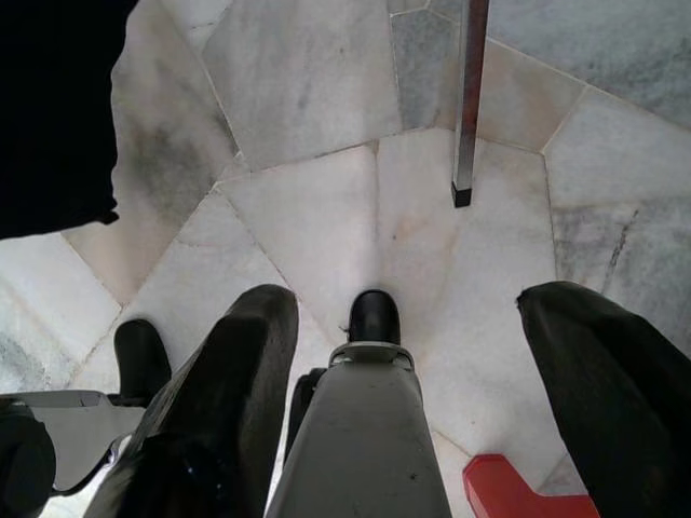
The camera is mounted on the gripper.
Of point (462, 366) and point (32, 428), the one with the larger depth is point (462, 366).
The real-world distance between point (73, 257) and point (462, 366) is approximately 616 millimetres.
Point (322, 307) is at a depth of 659 millimetres.
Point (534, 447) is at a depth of 634 millimetres.
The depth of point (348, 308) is 655 millimetres.
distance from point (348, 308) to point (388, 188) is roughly 187 millimetres
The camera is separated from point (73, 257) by 676 millimetres.
